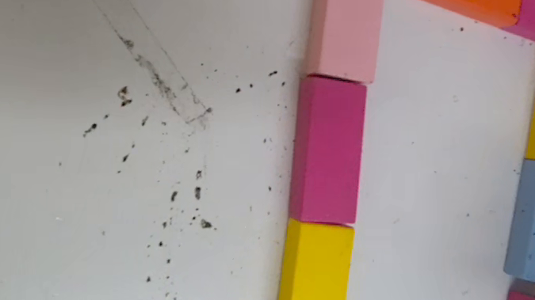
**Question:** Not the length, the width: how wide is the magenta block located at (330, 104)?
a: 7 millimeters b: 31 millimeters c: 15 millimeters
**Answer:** b

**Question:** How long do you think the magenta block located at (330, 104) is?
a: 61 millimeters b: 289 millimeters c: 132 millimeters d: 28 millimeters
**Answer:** a

